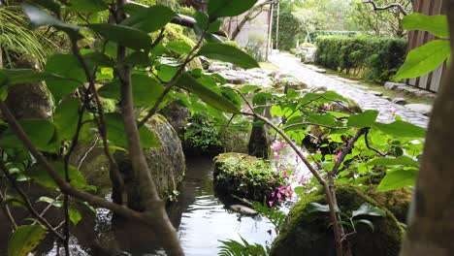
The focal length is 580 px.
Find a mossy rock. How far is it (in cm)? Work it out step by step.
Location: (155, 159)
Edge pixels: (72, 164), (183, 156)
Apparent size = √((183 − 72)² + (164 − 156)²) = 111 px
Actual size ≈ 91.8 cm
Depth = focal length × actual size ÷ apparent size = 580 × 91.8 ÷ 111 = 479.7 cm
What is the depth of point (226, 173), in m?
4.998
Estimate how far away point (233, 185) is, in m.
4.978
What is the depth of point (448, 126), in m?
2.495
